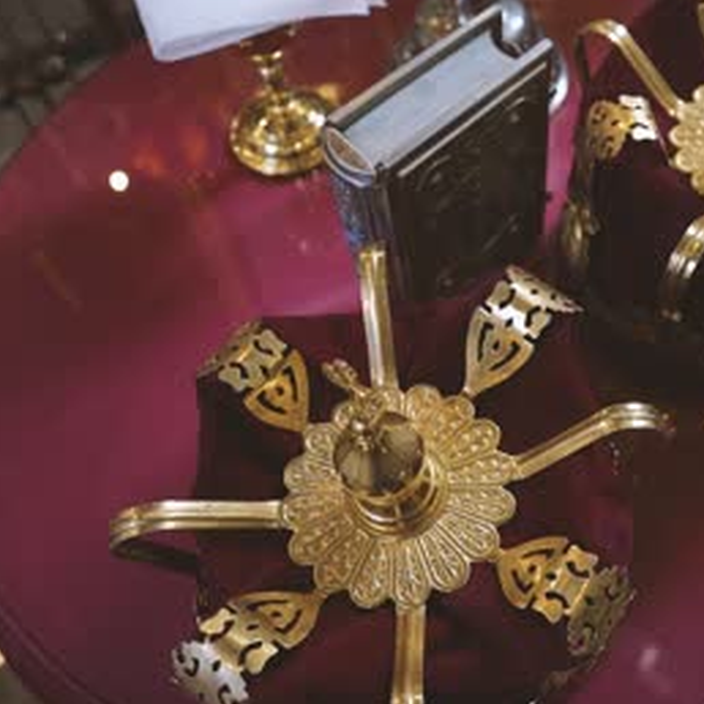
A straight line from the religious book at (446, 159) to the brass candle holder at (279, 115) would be 8.5 inches long.
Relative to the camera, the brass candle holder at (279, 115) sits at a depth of 43.5 inches.
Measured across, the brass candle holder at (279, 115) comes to 2.5 inches.
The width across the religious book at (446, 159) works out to 4.8 inches.
